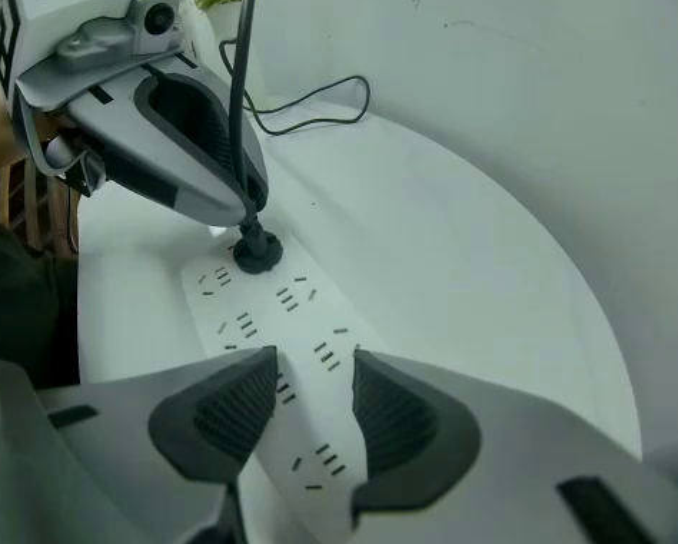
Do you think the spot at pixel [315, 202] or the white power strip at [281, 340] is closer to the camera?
Should be the white power strip at [281, 340].
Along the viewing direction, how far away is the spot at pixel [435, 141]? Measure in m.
About 0.325 metres from the camera.
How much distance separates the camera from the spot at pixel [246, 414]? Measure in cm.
8.1 centimetres from the camera.
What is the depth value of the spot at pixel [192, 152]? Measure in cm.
It's about 8.0 centimetres away.
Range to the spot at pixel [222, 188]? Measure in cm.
Somewhere near 9.1 centimetres.
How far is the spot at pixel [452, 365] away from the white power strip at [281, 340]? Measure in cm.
Around 11.6 centimetres, point to point.
